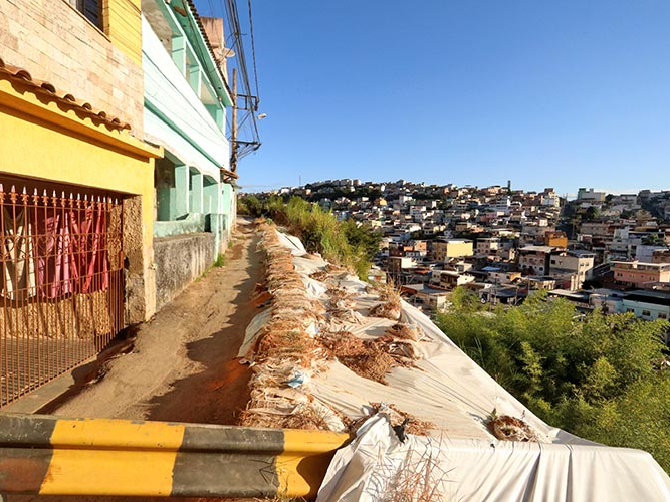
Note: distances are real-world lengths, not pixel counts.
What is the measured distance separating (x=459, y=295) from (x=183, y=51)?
9.52 meters

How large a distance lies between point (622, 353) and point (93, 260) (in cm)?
823

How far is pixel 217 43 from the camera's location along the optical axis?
14252 mm

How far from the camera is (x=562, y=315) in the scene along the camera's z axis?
23.3 ft

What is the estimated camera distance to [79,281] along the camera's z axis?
478 centimetres

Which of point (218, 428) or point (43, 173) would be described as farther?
point (43, 173)

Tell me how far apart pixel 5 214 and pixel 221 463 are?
525 centimetres

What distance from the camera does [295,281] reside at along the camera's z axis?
643cm

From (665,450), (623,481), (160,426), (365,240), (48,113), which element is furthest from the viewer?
(365,240)

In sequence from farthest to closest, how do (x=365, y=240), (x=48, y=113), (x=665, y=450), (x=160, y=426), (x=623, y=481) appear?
(x=365, y=240) → (x=665, y=450) → (x=48, y=113) → (x=623, y=481) → (x=160, y=426)

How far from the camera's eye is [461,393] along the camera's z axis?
406 cm

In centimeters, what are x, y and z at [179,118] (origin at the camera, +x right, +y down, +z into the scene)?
(-357, -302, 821)

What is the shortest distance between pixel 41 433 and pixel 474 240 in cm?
6411

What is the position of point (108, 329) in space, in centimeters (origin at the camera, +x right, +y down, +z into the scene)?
(-329, 115, 518)

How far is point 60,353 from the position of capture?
15.4 feet

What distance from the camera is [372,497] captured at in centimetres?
194

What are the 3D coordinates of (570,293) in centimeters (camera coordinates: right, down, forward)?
(1564, 286, 2456)

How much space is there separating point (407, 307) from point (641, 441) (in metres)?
3.41

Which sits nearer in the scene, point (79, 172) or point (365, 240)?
point (79, 172)

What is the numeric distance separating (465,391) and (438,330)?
1579 mm

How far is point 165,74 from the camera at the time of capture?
283 inches

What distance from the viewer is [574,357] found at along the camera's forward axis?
6.50 metres

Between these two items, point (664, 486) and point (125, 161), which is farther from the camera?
point (125, 161)
